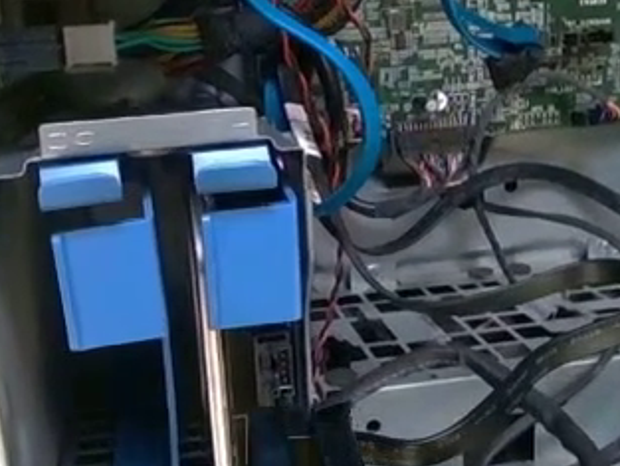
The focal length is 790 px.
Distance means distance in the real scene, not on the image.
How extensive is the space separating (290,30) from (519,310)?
0.510 ft

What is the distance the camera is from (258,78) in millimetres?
254

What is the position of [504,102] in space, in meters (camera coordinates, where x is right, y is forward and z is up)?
(0.077, 0.322, 0.053)

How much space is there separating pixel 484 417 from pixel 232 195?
13.1 cm

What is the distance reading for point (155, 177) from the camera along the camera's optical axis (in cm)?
16.9

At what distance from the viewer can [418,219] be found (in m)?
0.33

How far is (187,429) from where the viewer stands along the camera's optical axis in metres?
0.21

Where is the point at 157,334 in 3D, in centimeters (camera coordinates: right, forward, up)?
(-3.3, 16.8, -2.2)

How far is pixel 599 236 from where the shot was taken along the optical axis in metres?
0.35

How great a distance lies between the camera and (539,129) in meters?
0.33

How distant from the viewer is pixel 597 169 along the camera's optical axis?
13.84 inches

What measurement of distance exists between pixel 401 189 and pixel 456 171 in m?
0.02

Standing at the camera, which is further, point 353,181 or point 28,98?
point 353,181

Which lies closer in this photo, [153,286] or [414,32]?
[153,286]

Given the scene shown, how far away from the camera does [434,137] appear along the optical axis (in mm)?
317

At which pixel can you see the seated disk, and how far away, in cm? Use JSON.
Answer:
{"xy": [250, 256], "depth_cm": 16.8}

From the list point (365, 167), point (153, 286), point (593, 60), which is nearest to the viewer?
point (153, 286)

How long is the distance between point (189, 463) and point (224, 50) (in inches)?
4.76
